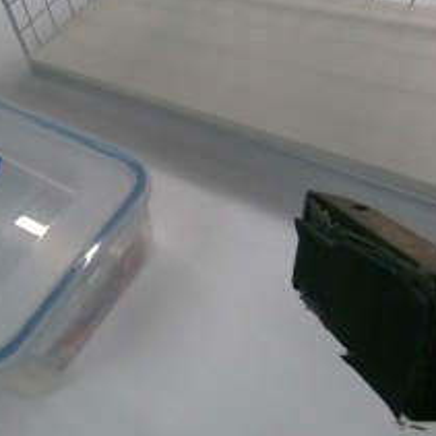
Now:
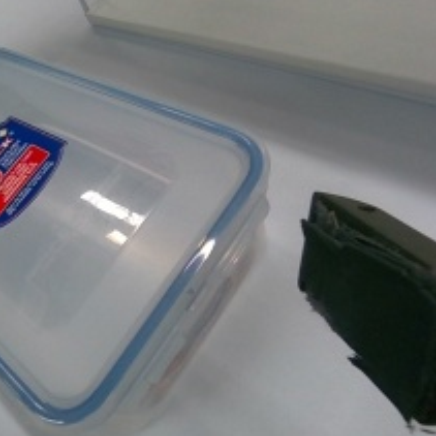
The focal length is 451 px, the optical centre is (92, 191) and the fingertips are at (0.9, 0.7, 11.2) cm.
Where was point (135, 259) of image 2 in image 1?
[46, 250]
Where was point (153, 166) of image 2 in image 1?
[65, 181]
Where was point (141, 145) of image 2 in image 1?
[58, 166]
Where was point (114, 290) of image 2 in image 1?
[29, 272]
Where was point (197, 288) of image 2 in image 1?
[92, 268]
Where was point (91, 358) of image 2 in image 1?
[9, 318]
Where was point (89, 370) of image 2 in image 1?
[7, 328]
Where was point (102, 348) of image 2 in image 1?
[17, 311]
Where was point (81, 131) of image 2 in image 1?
[13, 152]
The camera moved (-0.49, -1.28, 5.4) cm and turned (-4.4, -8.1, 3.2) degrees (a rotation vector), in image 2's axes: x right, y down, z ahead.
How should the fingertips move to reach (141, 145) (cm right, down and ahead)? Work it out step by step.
Match in image 1: (58, 166)
Lens distortion: small
Corrected for the turn = (58, 166) rotated by (4.4, 8.1, -3.2) degrees = (120, 131)
Parallax in x = 120 - 141 = -21 px
Pixels from centre = 120 - 92 = 28 px
Depth = (focal length * move right - pixels from centre * move ahead) / parallax = (451 * (-0.49) - 28 * 5.4) / (-21) = (-220.99 - 151.2) / (-21) = -372.19 / (-21) = 17.7 cm
Right of the camera = (x - centre x) * depth / focal length = (141 - 92) * 17.7 / 451 = 1.9 cm
Down from the camera = (y - centre y) * depth / focal length = (145 - 191) * 17.7 / 451 = -1.8 cm
Offset = (right, down, depth) - fingertips = (1.9, -1.8, 17.7) - (0.9, 0.7, 11.2) = (1.0, -2.5, 6.5) cm
Is that point where the fingertips would close? no
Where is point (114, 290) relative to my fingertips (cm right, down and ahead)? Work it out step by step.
Match in image 1: (29, 272)
Lens distortion: small
Corrected for the turn = (29, 272) rotated by (4.4, 8.1, -3.2) degrees = (97, 238)
Parallax in y = 238 - 290 = -52 px
Pixels from centre = 238 - 191 = 47 px
Depth = (focal length * move down - pixels from centre * move ahead) / parallax = (451 * (-1.28) - 47 * 5.4) / (-52) = (-577.28 - 253.8) / (-52) = -831.08 / (-52) = 16.0 cm
Right of the camera = (x - centre x) * depth / focal length = (114 - 92) * 16.0 / 451 = 0.8 cm
Down from the camera = (y - centre y) * depth / focal length = (290 - 191) * 16.0 / 451 = 3.5 cm
Offset = (right, down, depth) - fingertips = (0.8, 3.5, 16.0) - (0.9, 0.7, 11.2) = (-0.1, 2.8, 4.8) cm
Is that point where the fingertips would close? no
